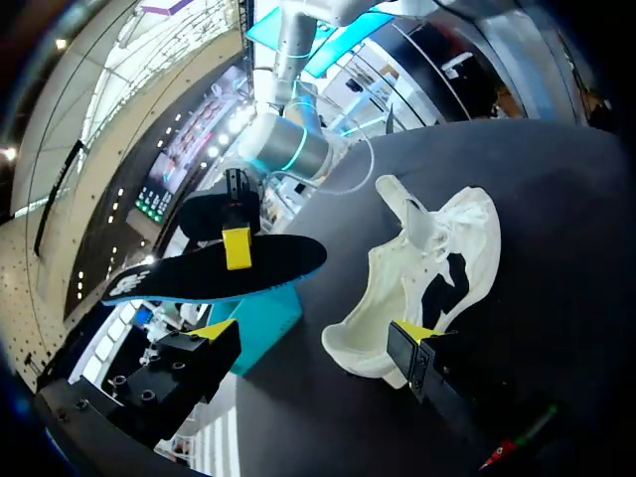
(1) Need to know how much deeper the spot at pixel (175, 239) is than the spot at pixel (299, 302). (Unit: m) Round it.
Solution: about 5.3 m
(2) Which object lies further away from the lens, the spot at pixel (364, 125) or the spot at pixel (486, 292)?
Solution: the spot at pixel (364, 125)
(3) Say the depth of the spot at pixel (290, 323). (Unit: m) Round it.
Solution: about 0.5 m
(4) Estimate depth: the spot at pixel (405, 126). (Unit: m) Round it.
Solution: about 1.7 m
